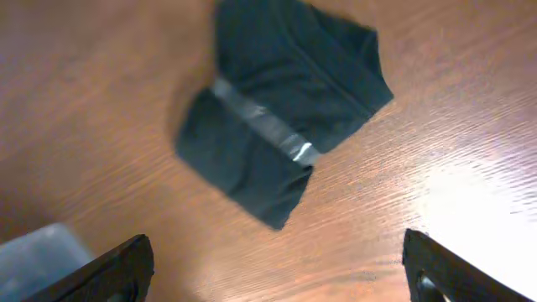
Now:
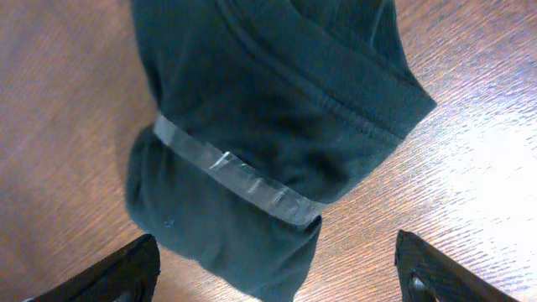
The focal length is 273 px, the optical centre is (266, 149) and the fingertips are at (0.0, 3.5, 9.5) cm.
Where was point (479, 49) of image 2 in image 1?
[426, 74]
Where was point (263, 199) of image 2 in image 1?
[279, 140]
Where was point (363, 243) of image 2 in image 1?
[338, 199]
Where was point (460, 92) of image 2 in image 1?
[412, 98]
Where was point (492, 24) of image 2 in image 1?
[435, 59]
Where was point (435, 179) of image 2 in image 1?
[392, 156]
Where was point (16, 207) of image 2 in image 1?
[77, 139]
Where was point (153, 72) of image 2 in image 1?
[219, 52]
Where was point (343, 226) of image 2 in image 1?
[326, 184]
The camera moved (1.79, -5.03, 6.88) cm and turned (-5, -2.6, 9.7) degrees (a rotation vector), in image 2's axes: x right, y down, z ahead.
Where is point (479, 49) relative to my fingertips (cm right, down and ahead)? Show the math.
Same point in image 1: (426, 74)
Lens distortion: small
Corrected for the turn = (426, 74) rotated by (5, 2.6, -9.7) degrees = (431, 16)
Parallax in x = 431 − 479 = -48 px
Pixels from centre = 431 − 266 = 165 px
Depth = (focal length × move right − pixels from centre × move ahead) / parallax = (273 × 1.79 − 165 × 6.88) / (-48) = (488.67 − 1135.2) / (-48) = -646.53 / (-48) = 13.5 cm
Right of the camera ≈ 10.7 cm
Down from the camera ≈ -5.1 cm
Offset = (right, down, depth) − fingertips = (10.7, -5.1, 13.5) − (0.0, 3.5, 9.5) = (10.7, -8.6, 4.0) cm
Between the fingers? no
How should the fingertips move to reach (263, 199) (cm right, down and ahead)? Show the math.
Same point in image 1: (279, 140)
Lens distortion: small
Corrected for the turn = (279, 140) rotated by (5, 2.6, -9.7) degrees = (288, 113)
Parallax in y = 113 − 199 = -86 px
Pixels from centre = 113 − 149 = -36 px
Depth = (focal length × move down − pixels from centre × move ahead) / parallax = (273 × (-5.03) − (-36) × 6.88) / (-86) = (-1373.19 − (-247.68)) / (-86) = -1125.51 / (-86) = 13.1 cm
Right of the camera = (x − centre x) × depth / focal length = (263 − 266) × 13.1 / 273 = -0.1 cm
Down from the camera = (y − centre y) × depth / focal length = (199 − 149) × 13.1 / 273 = 2.4 cm
Offset = (right, down, depth) − fingertips = (-0.1, 2.4, 13.1) − (0.0, 3.5, 9.5) = (-0.1, -1.1, 3.6) cm
Between the fingers? no
